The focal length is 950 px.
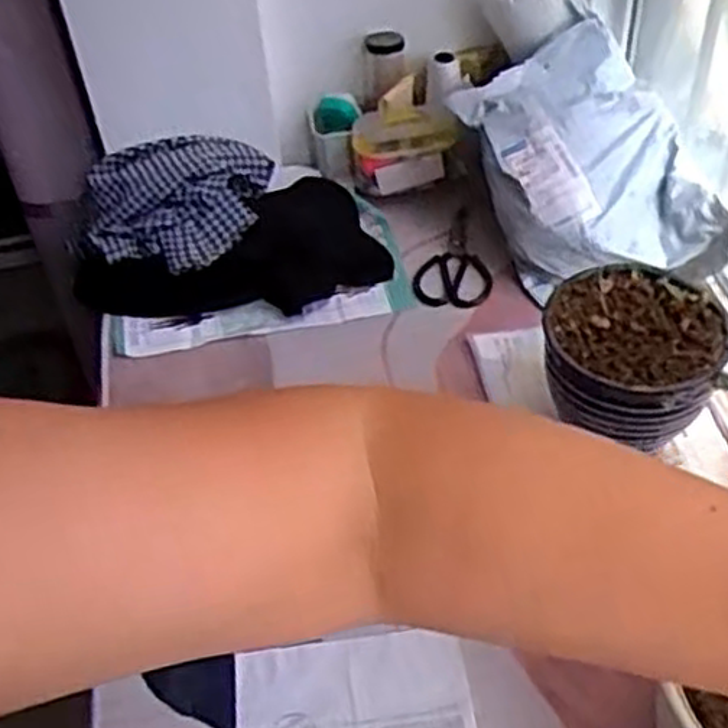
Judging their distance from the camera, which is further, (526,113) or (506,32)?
(506,32)

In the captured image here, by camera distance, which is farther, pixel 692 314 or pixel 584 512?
pixel 692 314

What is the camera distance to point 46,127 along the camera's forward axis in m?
1.506

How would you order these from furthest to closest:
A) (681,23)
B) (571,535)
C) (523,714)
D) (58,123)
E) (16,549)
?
(58,123) > (681,23) > (523,714) > (571,535) > (16,549)

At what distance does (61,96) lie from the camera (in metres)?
1.427

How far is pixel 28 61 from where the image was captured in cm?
139.9

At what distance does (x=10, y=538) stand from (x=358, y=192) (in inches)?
45.10

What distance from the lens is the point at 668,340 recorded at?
0.936 meters

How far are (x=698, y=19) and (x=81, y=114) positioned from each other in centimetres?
89.2

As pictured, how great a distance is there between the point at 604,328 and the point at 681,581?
69.3cm

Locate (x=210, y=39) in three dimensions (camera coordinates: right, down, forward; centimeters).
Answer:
(-20.4, -43.1, 127.5)

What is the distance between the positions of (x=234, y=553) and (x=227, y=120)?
3.918 ft

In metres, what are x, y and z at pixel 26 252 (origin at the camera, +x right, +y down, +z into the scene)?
(-0.768, -0.255, 2.186)

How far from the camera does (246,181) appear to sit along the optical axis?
4.249 feet

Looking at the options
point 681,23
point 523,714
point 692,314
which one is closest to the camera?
point 523,714

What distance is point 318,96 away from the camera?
1344mm

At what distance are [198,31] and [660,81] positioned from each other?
2.114 feet

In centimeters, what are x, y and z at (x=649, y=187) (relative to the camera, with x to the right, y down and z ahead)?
(35.7, -22.1, 118.7)

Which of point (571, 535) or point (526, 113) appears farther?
point (526, 113)

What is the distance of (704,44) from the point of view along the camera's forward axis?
128.1 centimetres

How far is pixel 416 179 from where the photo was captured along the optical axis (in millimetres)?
1325

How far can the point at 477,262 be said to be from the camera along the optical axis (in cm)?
125.9

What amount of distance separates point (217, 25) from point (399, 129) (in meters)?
0.274
